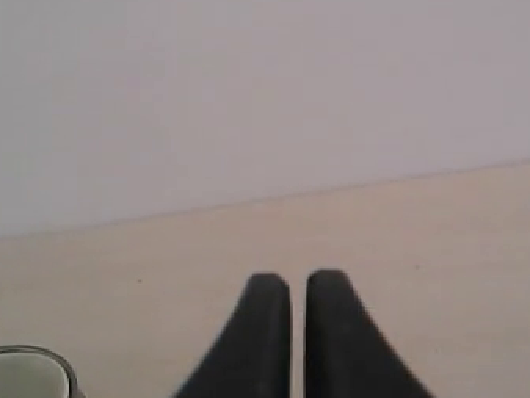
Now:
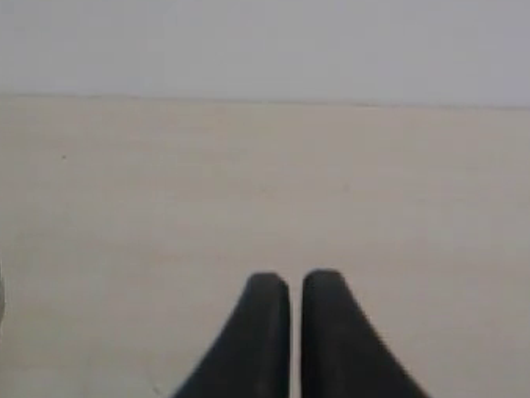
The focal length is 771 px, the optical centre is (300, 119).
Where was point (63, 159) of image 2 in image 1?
[132, 282]
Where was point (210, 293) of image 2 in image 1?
hidden
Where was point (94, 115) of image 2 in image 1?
[155, 233]
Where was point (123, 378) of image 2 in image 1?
out of view
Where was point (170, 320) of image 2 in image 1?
out of view
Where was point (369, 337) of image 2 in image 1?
on the gripper
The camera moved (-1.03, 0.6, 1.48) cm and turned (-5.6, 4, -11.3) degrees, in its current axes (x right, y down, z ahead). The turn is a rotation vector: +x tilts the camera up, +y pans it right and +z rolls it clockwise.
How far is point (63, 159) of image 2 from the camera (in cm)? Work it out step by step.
In image 1: (132, 282)
Lens distortion: small
Corrected for the turn = (132, 282) rotated by (5.6, -4, 11.3) degrees = (56, 166)
Disparity in x = 56 - 63 = -7 px, too small to triangulate
Depth by eye ≈ 60.8 cm
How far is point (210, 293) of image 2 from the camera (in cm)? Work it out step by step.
In image 1: hidden, so can't triangulate
Depth by eye ≈ 45.5 cm
